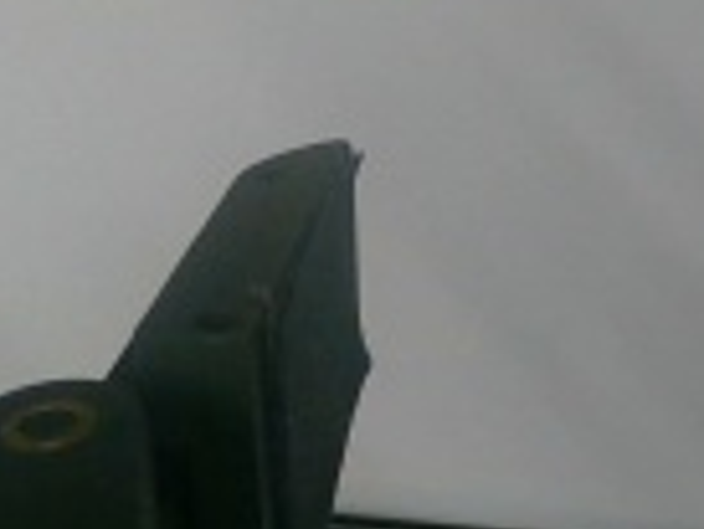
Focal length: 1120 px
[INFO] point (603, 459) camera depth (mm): 216
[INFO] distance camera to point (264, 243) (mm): 87
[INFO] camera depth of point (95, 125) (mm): 234
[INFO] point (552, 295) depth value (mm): 221
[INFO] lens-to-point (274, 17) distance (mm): 234
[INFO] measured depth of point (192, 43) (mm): 235
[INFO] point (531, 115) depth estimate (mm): 226
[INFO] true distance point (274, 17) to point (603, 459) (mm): 112
